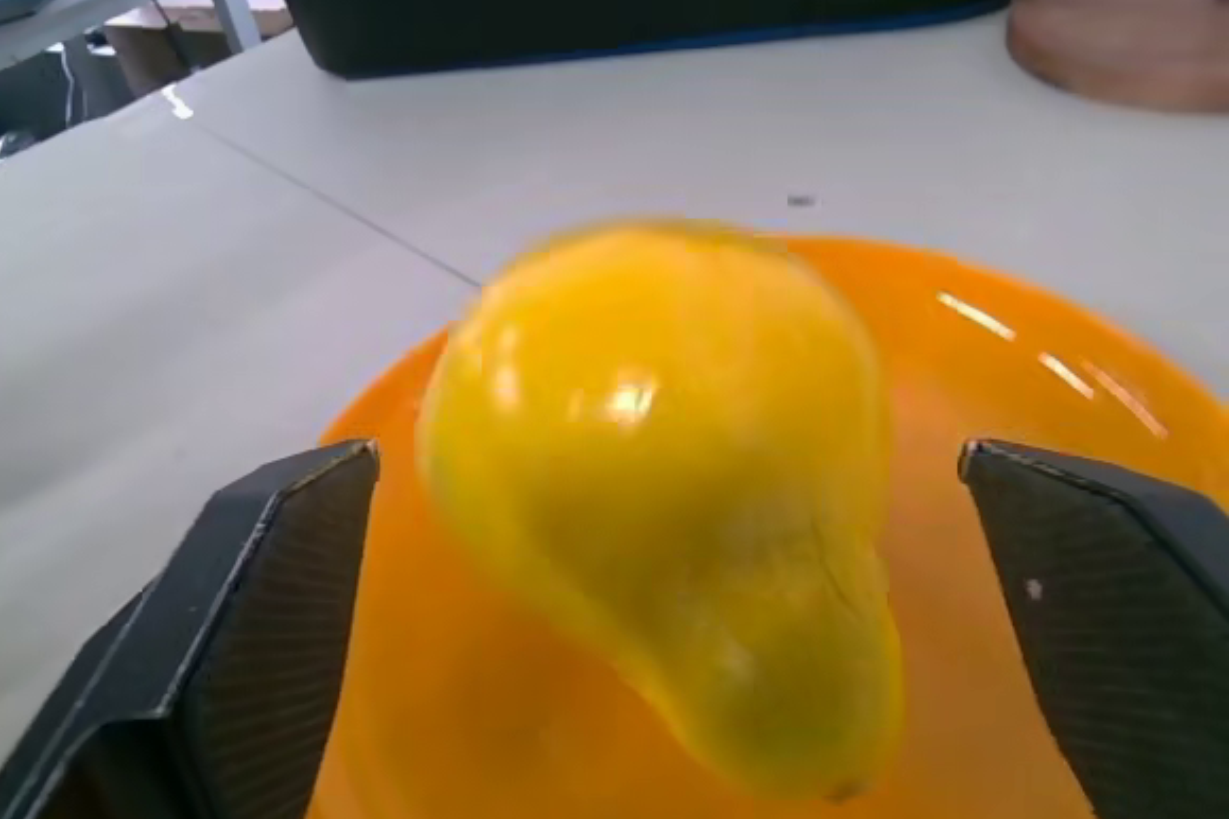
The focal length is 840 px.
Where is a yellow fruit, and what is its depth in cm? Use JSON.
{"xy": [665, 489], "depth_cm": 10.6}
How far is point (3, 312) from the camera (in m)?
0.366
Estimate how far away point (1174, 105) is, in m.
0.274
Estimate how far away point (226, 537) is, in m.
0.071
